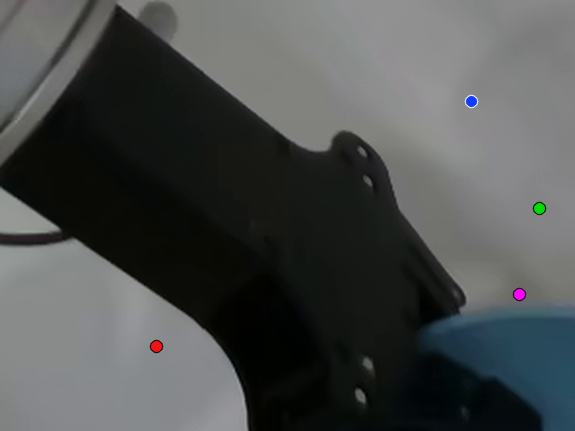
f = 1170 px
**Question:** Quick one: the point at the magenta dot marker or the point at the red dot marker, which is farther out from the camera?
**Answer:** Farther: the point at the red dot marker

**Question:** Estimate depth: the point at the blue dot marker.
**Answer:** Close to 42.8 cm.

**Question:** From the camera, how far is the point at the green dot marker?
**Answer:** About 39.2 cm from the camera.

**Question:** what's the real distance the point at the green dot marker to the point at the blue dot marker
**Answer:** Around 5.5 cm, point to point.

